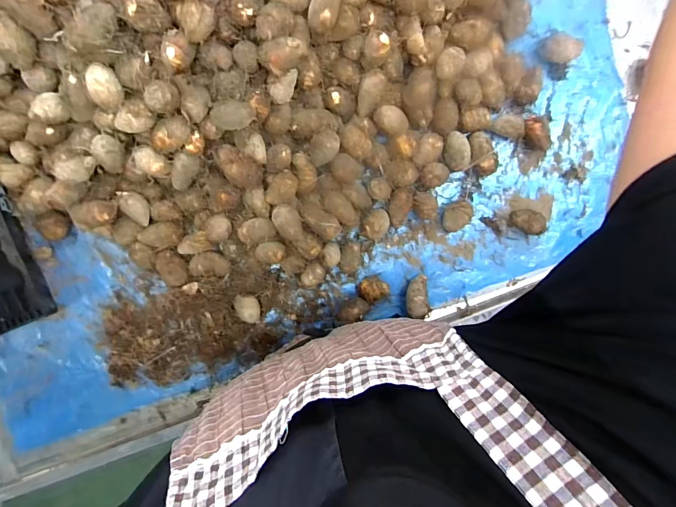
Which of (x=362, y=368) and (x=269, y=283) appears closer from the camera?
(x=362, y=368)

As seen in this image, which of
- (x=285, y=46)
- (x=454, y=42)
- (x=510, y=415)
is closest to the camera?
(x=510, y=415)

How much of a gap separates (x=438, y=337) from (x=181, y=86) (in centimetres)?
42.3

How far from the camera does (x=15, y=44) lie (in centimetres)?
40.6

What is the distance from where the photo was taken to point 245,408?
0.29m

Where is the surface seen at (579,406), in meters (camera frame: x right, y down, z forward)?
(0.115, 0.073, 0.177)

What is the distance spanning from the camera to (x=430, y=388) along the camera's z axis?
0.758 ft

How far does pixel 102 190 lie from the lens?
53.5 cm

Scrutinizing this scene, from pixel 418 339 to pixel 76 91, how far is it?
19.18 inches

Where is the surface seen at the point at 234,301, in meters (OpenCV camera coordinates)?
(-0.160, 0.074, 0.572)

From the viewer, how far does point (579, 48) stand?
1.724 ft

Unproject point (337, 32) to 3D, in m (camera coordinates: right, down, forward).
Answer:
(0.000, -0.275, 0.461)

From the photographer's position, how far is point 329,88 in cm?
52.5

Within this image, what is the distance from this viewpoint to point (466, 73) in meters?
0.53

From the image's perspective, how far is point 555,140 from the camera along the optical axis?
590mm

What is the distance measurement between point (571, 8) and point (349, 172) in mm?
413

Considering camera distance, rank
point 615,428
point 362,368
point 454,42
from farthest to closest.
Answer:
1. point 454,42
2. point 362,368
3. point 615,428

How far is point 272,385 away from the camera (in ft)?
1.03

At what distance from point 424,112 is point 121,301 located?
544mm

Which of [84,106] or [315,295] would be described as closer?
[84,106]

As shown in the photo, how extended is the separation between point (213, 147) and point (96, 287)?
11.58 inches

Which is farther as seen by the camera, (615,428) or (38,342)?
(38,342)

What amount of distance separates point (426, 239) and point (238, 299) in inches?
12.25
